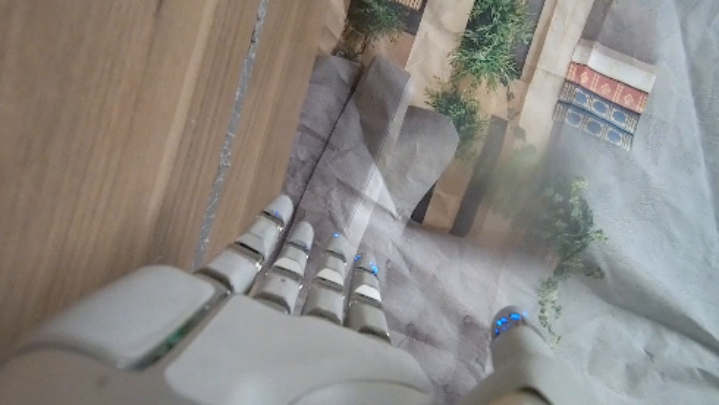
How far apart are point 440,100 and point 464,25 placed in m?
0.128

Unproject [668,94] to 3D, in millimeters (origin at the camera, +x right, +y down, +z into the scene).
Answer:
(523, -165, 590)

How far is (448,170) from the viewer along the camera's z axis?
1.824ft

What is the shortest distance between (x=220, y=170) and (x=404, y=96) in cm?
36.3

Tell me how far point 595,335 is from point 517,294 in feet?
0.492

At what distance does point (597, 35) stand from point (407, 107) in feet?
1.121

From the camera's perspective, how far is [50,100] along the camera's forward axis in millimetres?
115

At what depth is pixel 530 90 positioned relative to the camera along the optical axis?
1.888 ft

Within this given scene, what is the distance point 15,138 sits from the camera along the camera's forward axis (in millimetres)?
105

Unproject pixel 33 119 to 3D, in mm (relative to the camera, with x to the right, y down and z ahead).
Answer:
(-110, -25, 109)

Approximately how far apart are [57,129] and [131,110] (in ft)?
0.129

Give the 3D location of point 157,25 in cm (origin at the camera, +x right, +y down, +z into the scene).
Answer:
(-9.8, -7.8, 16.3)

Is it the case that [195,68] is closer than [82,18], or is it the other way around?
[82,18]

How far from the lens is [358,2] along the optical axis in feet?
1.894

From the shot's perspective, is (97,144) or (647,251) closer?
(97,144)

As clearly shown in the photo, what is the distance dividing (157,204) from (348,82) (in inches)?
17.11

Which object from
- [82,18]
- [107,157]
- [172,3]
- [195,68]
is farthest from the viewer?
[195,68]

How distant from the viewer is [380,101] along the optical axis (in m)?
0.562

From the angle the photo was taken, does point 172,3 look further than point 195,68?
No

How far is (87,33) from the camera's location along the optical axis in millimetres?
125

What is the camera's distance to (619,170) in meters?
0.572

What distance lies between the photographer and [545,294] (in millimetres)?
575

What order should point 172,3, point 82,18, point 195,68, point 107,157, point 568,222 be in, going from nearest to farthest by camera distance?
point 82,18, point 107,157, point 172,3, point 195,68, point 568,222
